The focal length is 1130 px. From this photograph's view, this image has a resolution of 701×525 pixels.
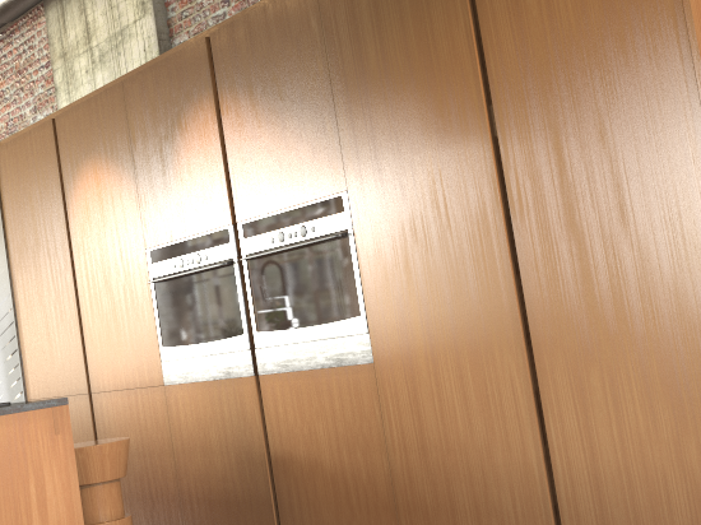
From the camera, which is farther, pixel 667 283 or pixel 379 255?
pixel 379 255

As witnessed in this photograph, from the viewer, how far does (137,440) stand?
6.71m

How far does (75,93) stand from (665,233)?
5.64 metres

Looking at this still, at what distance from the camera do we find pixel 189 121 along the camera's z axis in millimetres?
6078

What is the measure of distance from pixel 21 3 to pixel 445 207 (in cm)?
501

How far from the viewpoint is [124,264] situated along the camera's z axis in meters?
6.67

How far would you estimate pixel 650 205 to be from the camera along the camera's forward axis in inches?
160

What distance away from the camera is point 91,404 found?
7.11m

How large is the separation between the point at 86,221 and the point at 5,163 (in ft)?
3.82

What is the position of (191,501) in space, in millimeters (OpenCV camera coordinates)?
(-894, 1347, 6316)

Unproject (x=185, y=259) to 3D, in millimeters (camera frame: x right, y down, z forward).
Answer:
(-913, -18, 6195)

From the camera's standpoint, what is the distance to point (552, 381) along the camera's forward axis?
14.5 feet

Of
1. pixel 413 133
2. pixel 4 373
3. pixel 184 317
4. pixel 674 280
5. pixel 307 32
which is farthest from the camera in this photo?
pixel 4 373

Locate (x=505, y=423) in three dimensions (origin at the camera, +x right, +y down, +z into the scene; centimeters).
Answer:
(62, 65, 462)

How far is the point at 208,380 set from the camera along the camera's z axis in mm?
6113

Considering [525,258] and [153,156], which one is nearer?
[525,258]

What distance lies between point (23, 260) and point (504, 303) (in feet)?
13.8

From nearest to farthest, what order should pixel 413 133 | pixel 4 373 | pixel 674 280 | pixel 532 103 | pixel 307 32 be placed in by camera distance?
pixel 674 280 < pixel 532 103 < pixel 413 133 < pixel 307 32 < pixel 4 373

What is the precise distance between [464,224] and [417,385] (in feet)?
2.49

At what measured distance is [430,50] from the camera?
4770mm

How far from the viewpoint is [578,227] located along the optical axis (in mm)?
4300

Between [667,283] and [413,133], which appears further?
[413,133]

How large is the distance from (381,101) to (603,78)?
3.71 ft
